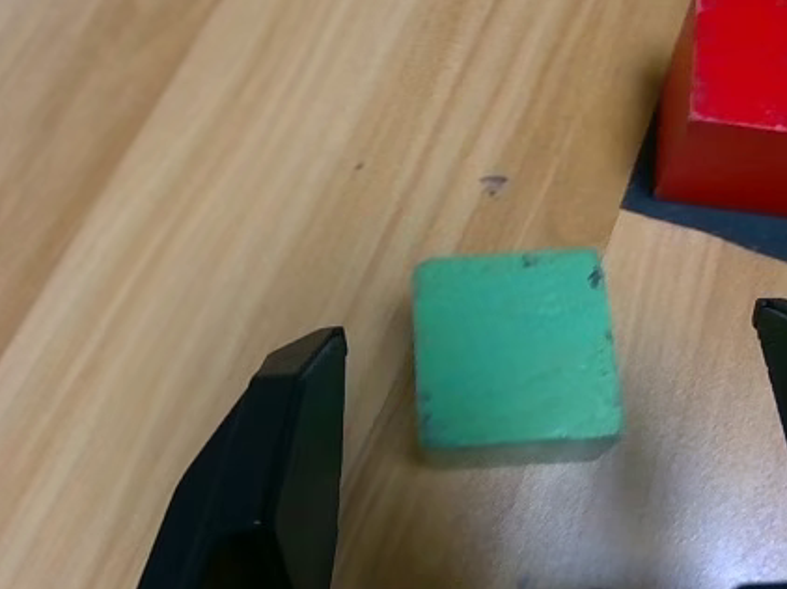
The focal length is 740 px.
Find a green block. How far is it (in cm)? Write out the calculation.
Position in the image: (515, 355)
Edge pixels: (414, 362), (615, 352)
Span in pixels = sqrt((615 - 414)^2 + (362 - 352)^2) = 201 px
True span ≈ 4.2 cm
Depth = focal length * true span / span in pixels = 740 * 4.2 / 201 = 15.5 cm
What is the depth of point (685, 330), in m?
0.189
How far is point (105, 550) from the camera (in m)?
0.174
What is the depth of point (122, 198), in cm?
20.3
